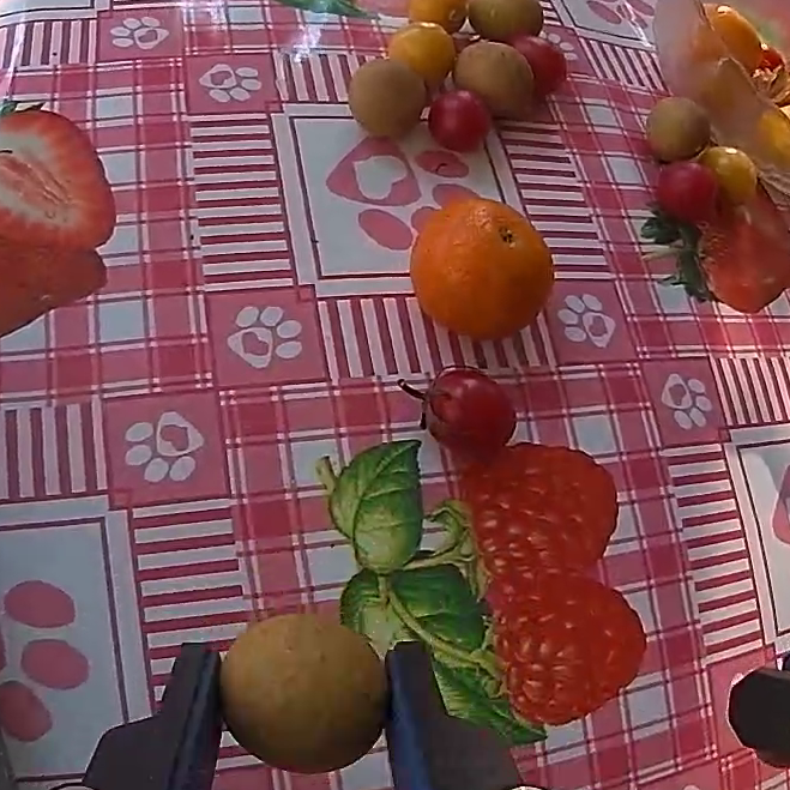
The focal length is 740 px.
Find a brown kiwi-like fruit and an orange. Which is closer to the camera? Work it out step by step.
Brown kiwi-like fruit: pixel (492, 73), depth ≈ 21.0 cm
Orange: pixel (478, 263), depth ≈ 17.6 cm
Compare the depths: 17.6 < 21.0
Closer: orange
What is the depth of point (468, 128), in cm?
21.1
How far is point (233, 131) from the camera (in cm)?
21.2
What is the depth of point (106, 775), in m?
0.088
